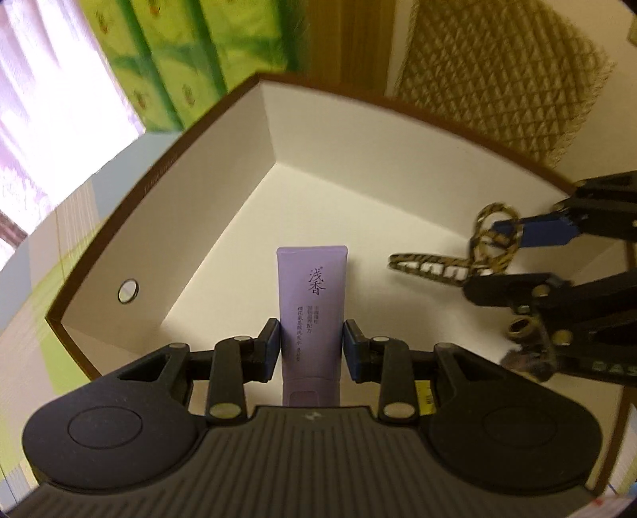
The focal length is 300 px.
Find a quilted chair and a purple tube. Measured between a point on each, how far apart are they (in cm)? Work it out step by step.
Quilted chair: pixel (498, 80), depth ≈ 43.1 cm
Purple tube: pixel (311, 295), depth ≈ 12.4 cm
Difference across the image ≈ 51.8 cm
Depth difference = 43.1 − 12.4 = 30.7 cm
Straight-line distance = √(difference across the image² + depth difference²) = √(51.8² + 30.7²) = 60.2 cm
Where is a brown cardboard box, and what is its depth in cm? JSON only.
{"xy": [223, 191], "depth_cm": 24.8}
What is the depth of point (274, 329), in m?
0.12
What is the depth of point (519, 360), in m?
0.18
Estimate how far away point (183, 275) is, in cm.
24.0
